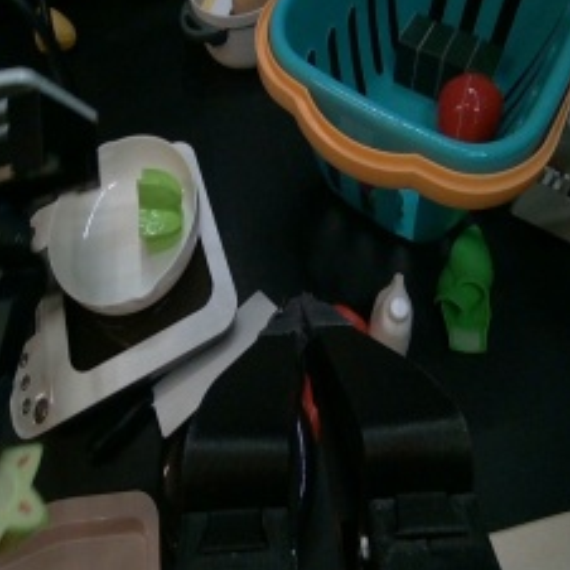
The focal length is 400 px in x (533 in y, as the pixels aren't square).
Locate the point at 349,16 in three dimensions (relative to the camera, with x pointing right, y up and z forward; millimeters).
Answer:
(55, 171, 329)

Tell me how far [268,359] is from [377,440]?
0.04m

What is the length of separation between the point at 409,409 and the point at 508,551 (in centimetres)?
11.8

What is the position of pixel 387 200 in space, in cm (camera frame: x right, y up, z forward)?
(7.6, 4.7, 29.5)

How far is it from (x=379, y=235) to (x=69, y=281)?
24.1cm

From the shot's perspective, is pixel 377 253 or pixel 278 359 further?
pixel 377 253

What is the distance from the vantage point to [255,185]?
0.37 metres

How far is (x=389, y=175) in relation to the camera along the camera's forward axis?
0.21 m

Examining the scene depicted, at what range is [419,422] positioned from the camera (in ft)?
0.24

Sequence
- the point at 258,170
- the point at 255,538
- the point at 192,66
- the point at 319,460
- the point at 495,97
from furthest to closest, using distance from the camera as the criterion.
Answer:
the point at 192,66
the point at 258,170
the point at 495,97
the point at 319,460
the point at 255,538

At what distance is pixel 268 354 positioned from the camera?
0.10 meters

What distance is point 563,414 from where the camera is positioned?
10.50 inches

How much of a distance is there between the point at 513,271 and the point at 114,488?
12.70 inches

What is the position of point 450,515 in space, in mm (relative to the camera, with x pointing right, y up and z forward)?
(29, -31, 70)

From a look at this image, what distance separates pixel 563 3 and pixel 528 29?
0.04 meters

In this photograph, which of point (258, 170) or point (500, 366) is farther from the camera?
point (258, 170)

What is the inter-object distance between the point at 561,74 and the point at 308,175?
20.3cm

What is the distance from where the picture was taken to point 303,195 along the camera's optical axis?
1.176 ft

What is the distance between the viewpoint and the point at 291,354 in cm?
10.3

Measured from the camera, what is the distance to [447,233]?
1.065 ft

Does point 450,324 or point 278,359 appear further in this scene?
point 450,324

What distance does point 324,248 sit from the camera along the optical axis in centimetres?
33.4

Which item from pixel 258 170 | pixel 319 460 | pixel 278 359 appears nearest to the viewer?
pixel 278 359
